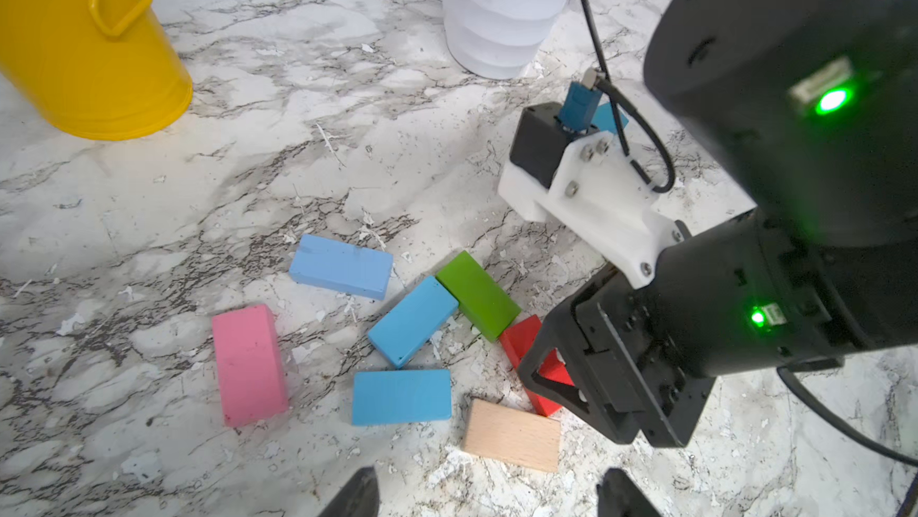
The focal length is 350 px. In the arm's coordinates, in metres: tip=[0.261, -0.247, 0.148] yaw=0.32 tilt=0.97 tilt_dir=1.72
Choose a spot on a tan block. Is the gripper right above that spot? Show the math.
Tan block: pixel (512, 434)
Where the gripper would land: (432, 478)
Gap right in the image ≈ 0.047 m
Gap up in the image ≈ 0.023 m
Image right, in the arm's axes = (cos(yaw), sin(yaw)) = (cos(0.32), sin(0.32)) = (0.949, 0.315)
Image up, in the arm's axes = (-sin(yaw), cos(yaw)) = (-0.315, 0.949)
Move = gap right × image right + gap up × image up = 0.047 × (0.949, 0.315) + 0.023 × (-0.315, 0.949) = (0.037, 0.037) m
Target = tip + move = (0.261, -0.247) + (0.037, 0.037) = (0.298, -0.210) m
Distance to move = √(0.037² + 0.037²) = 0.052 m
Lined up (within 0.02 m)? 0.052 ≥ 0.02, so no
